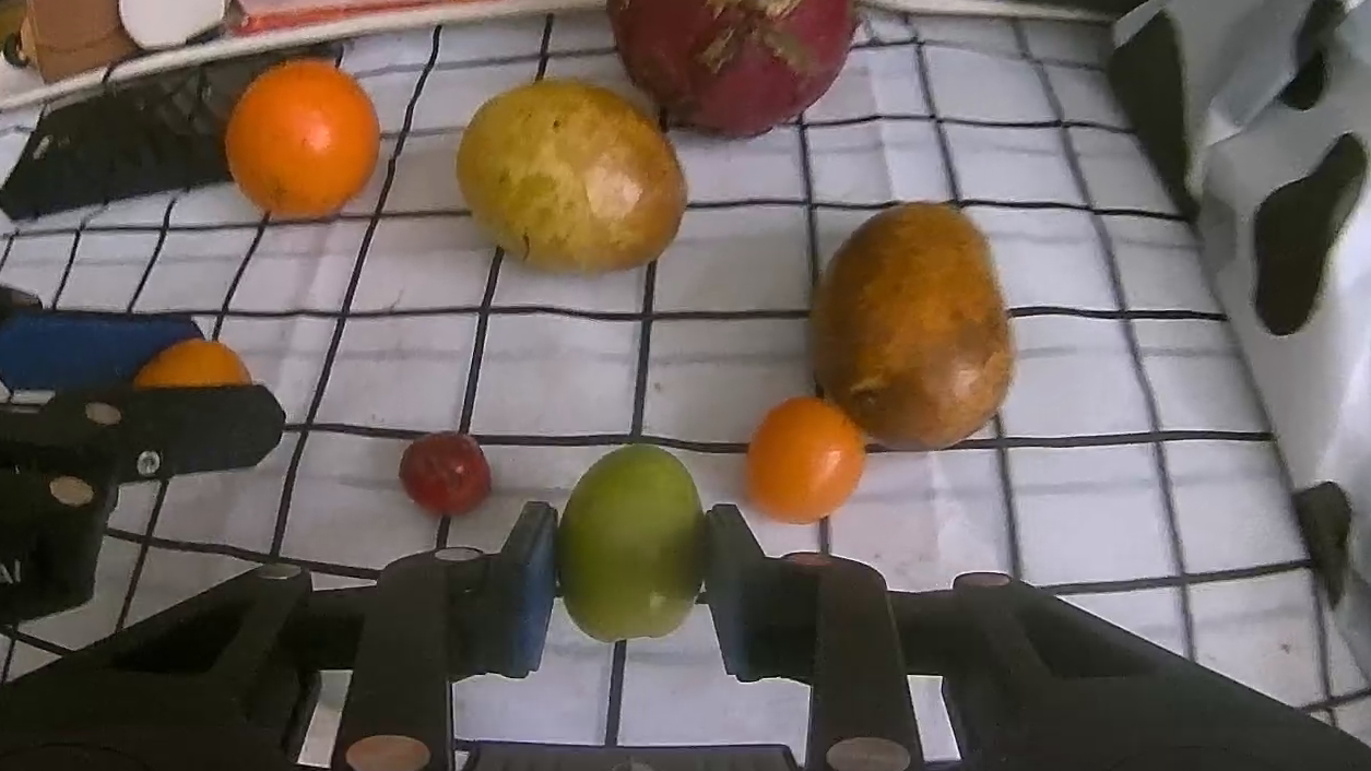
Input: If the photo were rotated 180 degrees, would the small red fruit at (446, 473) be to the right or left of the small orange tomato-like fruit at (803, 459)?
Options: right | left
Output: right
Input: If paper is unrolled rightward across the image from beyond both, which of the small orange tomato-like fruit at (803, 459) or the small red fruit at (446, 473) vanishes under it second?
Options: the small red fruit | the small orange tomato-like fruit
Output: the small orange tomato-like fruit
